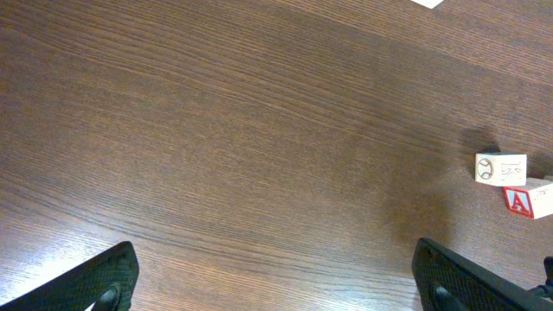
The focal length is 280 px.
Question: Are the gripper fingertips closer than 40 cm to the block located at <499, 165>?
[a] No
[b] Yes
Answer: [b]

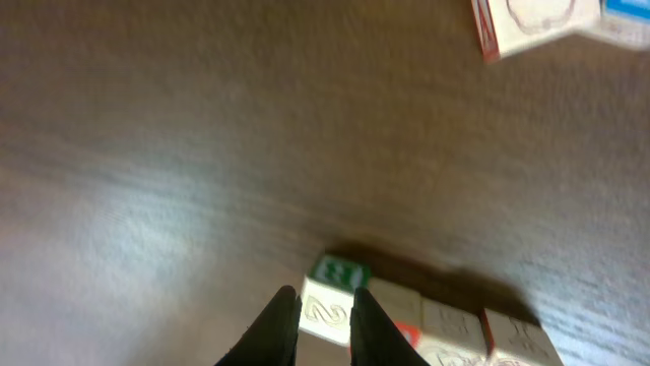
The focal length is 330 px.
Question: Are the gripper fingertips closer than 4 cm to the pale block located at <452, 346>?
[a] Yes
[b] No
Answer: [b]

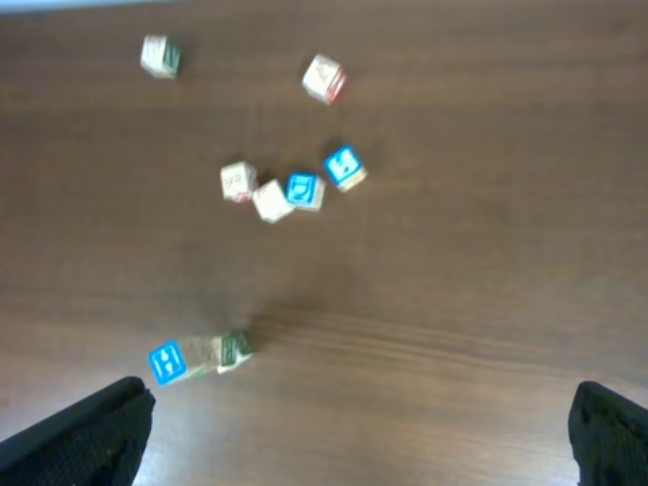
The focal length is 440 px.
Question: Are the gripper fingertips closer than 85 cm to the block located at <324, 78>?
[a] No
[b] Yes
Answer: [b]

